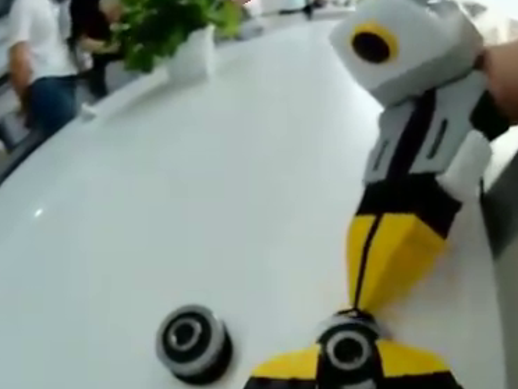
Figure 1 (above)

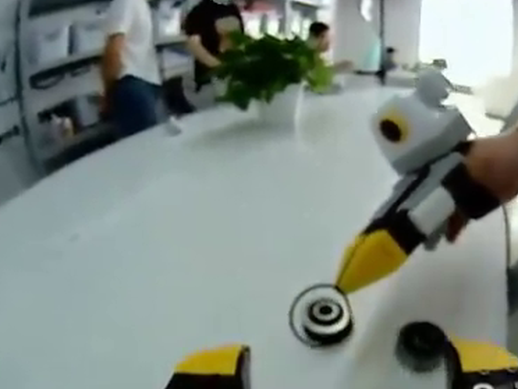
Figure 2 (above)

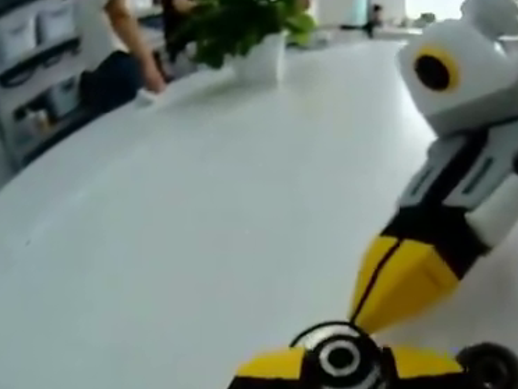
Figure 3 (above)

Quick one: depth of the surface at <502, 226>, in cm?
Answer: 9.1 cm
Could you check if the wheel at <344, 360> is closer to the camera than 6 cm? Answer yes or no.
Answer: no
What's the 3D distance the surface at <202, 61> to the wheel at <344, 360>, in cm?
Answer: 74.1 cm
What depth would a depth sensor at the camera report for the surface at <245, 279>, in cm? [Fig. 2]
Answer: 30.7 cm
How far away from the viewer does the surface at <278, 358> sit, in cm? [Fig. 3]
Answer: 9.6 cm
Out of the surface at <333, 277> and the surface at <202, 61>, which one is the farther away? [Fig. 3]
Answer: the surface at <202, 61>
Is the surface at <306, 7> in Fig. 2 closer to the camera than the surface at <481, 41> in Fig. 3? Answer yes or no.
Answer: no
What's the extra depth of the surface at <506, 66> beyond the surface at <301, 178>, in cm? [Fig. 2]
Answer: 265.8 cm
